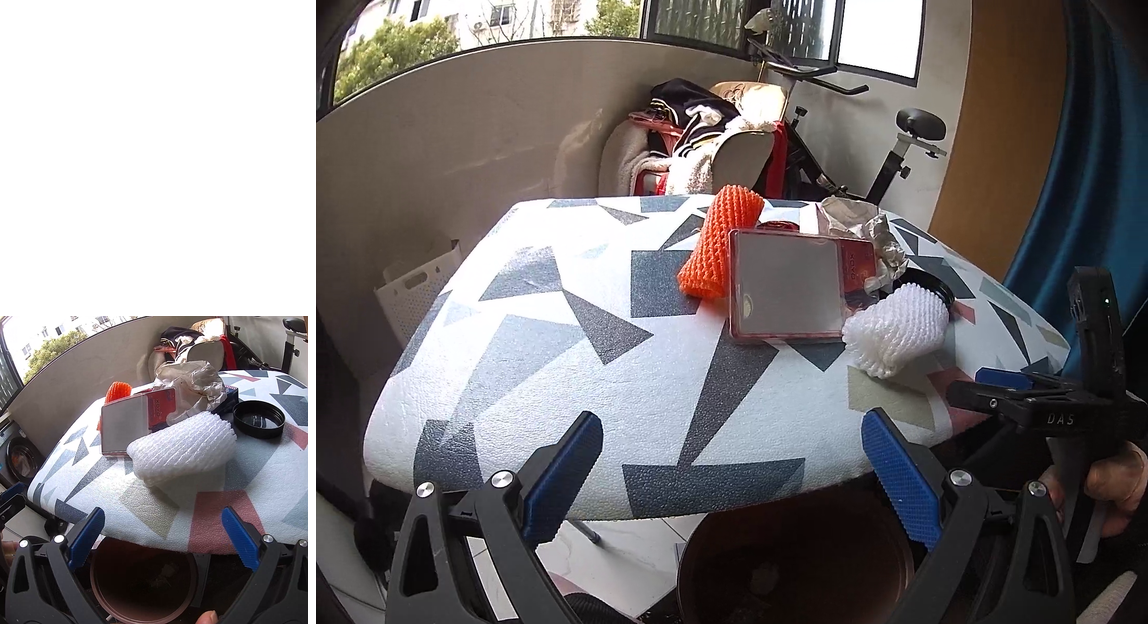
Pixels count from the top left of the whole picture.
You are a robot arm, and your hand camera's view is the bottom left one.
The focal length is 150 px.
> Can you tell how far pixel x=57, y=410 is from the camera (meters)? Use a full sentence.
The estimated depth of pixel x=57, y=410 from the camera is 1.024 m.
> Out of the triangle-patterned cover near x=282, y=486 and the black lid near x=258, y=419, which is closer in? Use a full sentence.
Comparing how far the triangle-patterned cover near x=282, y=486 and the black lid near x=258, y=419 are from the camera, the nearer is the triangle-patterned cover.
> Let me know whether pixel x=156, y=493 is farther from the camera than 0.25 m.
no
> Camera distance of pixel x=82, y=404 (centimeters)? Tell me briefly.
Along the camera's viewing axis, pixel x=82, y=404 is 109.4 cm out.
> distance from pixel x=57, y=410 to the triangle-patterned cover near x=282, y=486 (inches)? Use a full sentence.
The estimated distance from the triangle-patterned cover near x=282, y=486 to pixel x=57, y=410 is 58.2 in.
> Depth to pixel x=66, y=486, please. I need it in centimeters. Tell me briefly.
The z-distance from the camera to pixel x=66, y=486 is 27.2 cm.
